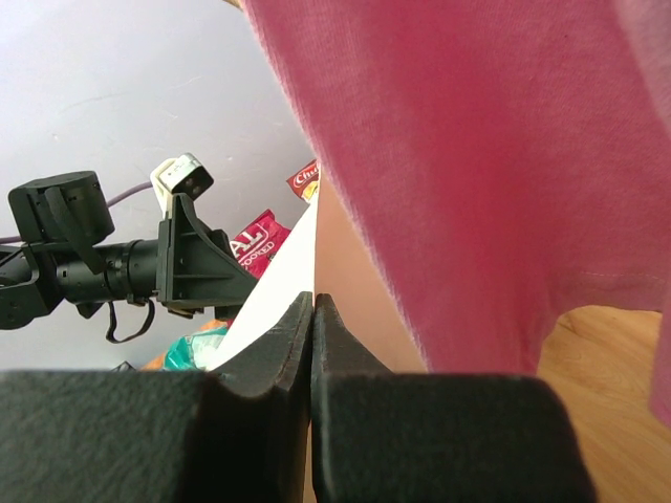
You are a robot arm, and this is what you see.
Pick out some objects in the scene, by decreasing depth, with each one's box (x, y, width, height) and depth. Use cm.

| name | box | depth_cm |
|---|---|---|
| red snack bag | [287, 160, 33, 42] | 64.5 |
| teal plastic bag | [163, 327, 65, 43] | 58.1 |

